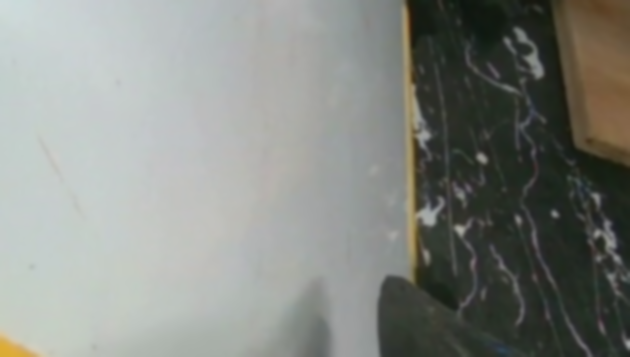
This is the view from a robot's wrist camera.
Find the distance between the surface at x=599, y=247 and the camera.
0.39 metres
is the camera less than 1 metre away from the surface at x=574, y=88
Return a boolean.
true
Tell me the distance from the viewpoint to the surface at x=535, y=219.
0.37 metres
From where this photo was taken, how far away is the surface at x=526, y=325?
0.34 metres
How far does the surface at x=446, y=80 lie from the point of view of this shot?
0.39 metres
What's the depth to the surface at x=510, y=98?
0.41 metres
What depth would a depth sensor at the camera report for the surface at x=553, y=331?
0.34 metres
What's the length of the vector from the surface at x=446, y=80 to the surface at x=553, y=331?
0.14 metres
